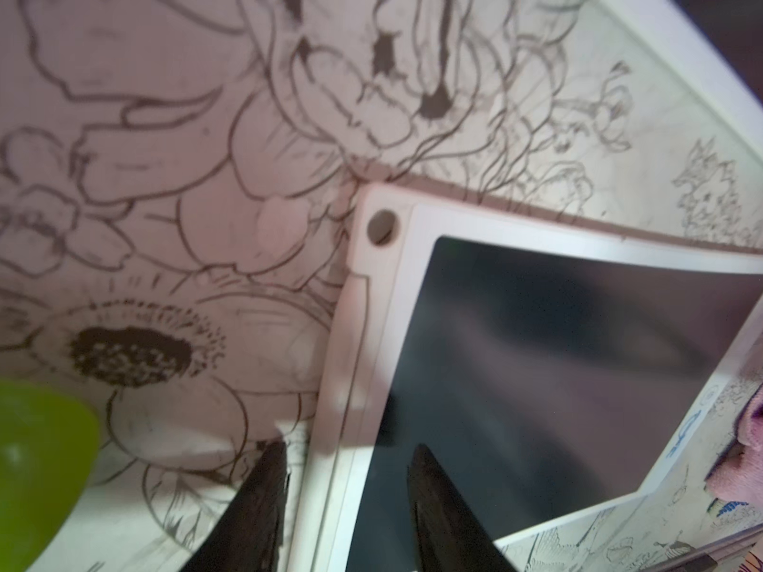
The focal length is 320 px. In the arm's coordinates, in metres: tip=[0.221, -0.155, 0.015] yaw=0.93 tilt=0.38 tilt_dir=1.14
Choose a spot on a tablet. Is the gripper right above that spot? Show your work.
Tablet: at (541, 348)
Where the gripper would land: (347, 454)
Offset right in the picture ≈ 0.074 m
Offset up in the picture ≈ 0.018 m
Picture right, in the arm's axes = (cos(yaw), sin(yaw)) = (cos(0.93), sin(0.93)) = (0.598, 0.802)
Picture up, in the arm's axes = (-sin(yaw), cos(yaw)) = (-0.802, 0.598)
Move = offset right × picture right + offset up × picture up = 0.074 × (0.598, 0.802) + 0.018 × (-0.802, 0.598) = (0.030, 0.070) m
New position = tip + move = (0.221, -0.155) + (0.030, 0.070) = (0.251, -0.085) m
Distance to move = √(0.030² + 0.070²) = 0.076 m
Lined up (within 0.02 m)? 0.076 ≥ 0.02, so no
